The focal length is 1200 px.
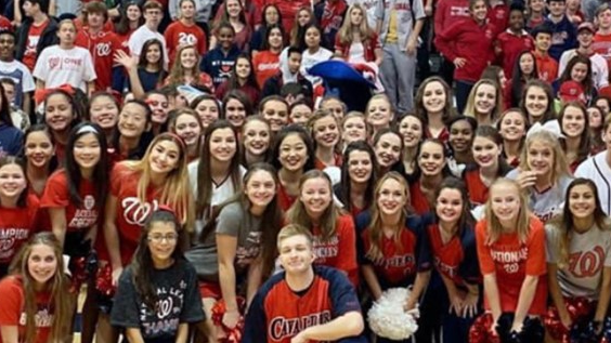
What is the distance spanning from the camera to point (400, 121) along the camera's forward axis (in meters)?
6.71

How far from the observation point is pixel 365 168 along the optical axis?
6.00m

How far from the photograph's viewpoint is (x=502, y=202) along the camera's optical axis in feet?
18.3

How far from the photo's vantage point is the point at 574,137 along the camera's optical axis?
665 centimetres

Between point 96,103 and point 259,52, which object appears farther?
point 259,52

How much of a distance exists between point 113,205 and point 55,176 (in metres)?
0.30

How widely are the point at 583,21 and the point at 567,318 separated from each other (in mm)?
5968

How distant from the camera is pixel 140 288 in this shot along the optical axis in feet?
18.0

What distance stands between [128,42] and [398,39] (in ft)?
7.76

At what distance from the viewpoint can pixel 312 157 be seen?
20.1 ft

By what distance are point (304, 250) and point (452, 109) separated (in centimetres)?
257

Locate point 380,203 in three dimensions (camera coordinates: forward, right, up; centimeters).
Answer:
(579, 36, -16)

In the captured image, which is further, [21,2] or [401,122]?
[21,2]

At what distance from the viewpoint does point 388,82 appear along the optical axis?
10.4 metres

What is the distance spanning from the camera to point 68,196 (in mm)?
5816

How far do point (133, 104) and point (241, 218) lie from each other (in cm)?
90

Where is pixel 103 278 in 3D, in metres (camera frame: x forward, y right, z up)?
(5.91, -0.97, -0.52)

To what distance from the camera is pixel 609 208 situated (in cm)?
603

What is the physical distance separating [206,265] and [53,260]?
0.82 m

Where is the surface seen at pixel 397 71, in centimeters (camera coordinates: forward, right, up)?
(1048, 80, 87)
